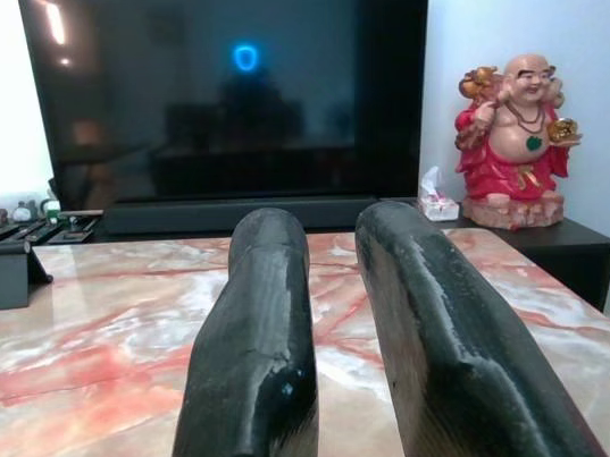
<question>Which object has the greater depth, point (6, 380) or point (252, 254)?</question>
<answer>point (6, 380)</answer>
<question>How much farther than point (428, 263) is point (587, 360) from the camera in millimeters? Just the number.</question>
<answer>343</answer>
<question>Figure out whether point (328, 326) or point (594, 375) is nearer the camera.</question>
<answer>point (594, 375)</answer>
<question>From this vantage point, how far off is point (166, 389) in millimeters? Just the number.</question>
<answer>383</answer>
